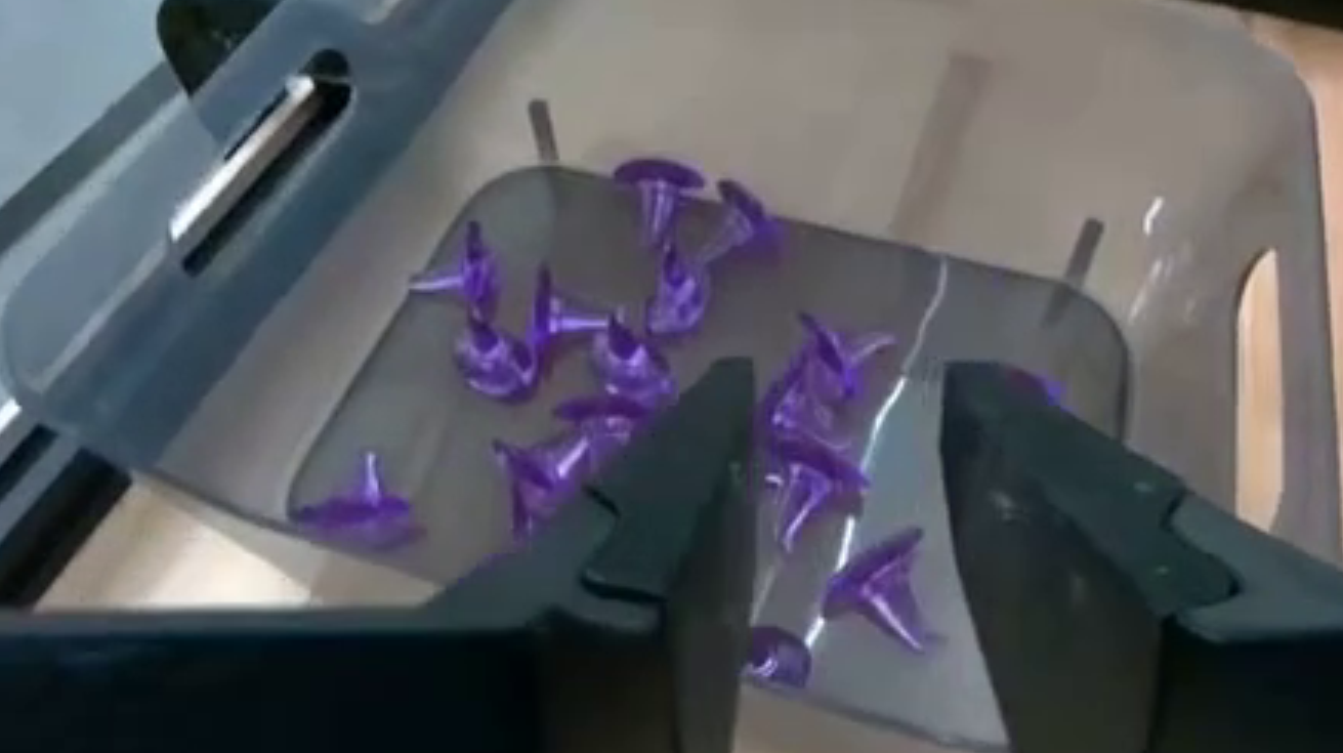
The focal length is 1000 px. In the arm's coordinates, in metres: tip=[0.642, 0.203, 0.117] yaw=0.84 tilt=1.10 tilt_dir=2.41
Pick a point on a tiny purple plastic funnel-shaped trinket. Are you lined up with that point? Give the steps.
Tiny purple plastic funnel-shaped trinket: at (871, 591)
Spot straight below the gripper: (827, 697)
Error right in the picture ≈ 0.010 m
Error up in the picture ≈ 0.023 m
Picture right, in the arm's axes = (cos(yaw), sin(yaw)) = (cos(0.84), sin(0.84)) = (0.667, 0.745)
Picture up, in the arm's axes = (-sin(yaw), cos(yaw)) = (-0.745, 0.667)
Move = error right × picture right + error up × picture up = 0.010 × (0.667, 0.745) + 0.023 × (-0.745, 0.667) = (-0.010, 0.023) m
Target = tip + move = (0.642, 0.203) + (-0.010, 0.023) = (0.632, 0.226) m
Distance to move = √((-0.010)² + 0.023²) = 0.025 m
Lined up (within 0.02 m)? 0.025 ≥ 0.02, so no
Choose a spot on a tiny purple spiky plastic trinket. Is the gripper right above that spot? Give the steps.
Tiny purple spiky plastic trinket: at (468, 278)
Spot straight below the gripper: (827, 697)
Error right in the picture ≈ -0.084 m
Error up in the picture ≈ 0.098 m
Picture right, in the arm's axes = (cos(yaw), sin(yaw)) = (cos(0.84), sin(0.84)) = (0.667, 0.745)
Picture up, in the arm's axes = (-sin(yaw), cos(yaw)) = (-0.745, 0.667)
Move = error right × picture right + error up × picture up = -0.084 × (0.667, 0.745) + 0.098 × (-0.745, 0.667) = (-0.129, 0.003) m
Target = tip + move = (0.642, 0.203) + (-0.129, 0.003) = (0.513, 0.206) m
Distance to move = √((-0.129)² + 0.003²) = 0.129 m
Lined up (within 0.02 m)? 0.129 ≥ 0.02, so no
